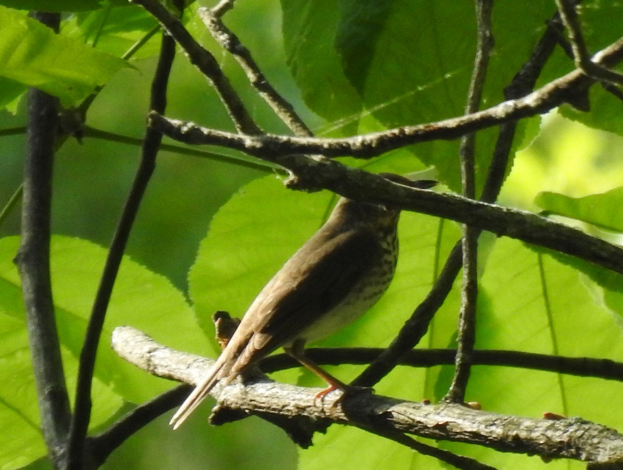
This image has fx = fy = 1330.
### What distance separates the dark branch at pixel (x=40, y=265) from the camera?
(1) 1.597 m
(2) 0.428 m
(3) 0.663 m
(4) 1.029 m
(3) 0.663 m

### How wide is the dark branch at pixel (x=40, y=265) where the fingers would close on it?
0.014 m

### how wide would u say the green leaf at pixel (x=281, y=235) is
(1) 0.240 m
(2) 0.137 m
(2) 0.137 m

